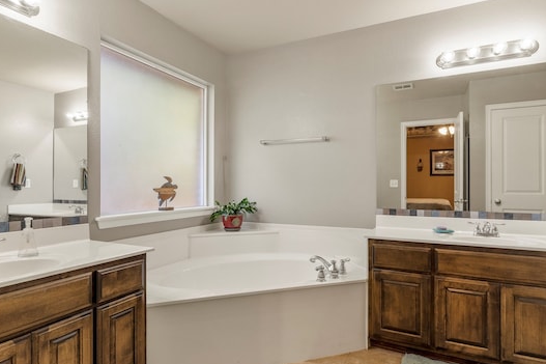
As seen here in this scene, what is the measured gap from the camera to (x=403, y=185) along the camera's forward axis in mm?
2790

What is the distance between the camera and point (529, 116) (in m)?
2.41

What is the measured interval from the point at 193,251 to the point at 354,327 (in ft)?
4.93

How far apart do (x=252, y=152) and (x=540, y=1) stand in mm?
2576

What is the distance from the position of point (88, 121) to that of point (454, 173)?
269cm

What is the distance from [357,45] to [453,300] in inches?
86.4

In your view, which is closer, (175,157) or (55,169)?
(55,169)

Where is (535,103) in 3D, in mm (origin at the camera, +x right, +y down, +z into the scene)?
(1888, -566, 2397)

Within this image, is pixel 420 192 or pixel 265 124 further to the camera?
pixel 265 124

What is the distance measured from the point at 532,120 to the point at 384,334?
187 cm

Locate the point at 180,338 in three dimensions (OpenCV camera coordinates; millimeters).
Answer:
(-559, 949, 2010)

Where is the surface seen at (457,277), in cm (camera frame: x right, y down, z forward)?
(121, 63, 217)

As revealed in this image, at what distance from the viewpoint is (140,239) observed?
2513mm

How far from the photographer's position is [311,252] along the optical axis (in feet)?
10.3

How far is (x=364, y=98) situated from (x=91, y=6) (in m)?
2.17

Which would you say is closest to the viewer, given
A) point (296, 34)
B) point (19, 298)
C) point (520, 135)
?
point (19, 298)

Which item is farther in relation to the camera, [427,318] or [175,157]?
[175,157]

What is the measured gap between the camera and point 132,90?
2.65 metres

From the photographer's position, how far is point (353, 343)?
2.41 m

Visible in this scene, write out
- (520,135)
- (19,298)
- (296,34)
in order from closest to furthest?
(19,298), (520,135), (296,34)

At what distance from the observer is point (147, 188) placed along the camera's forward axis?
9.10 ft

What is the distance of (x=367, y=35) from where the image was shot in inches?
116

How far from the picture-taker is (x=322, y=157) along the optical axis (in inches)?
123
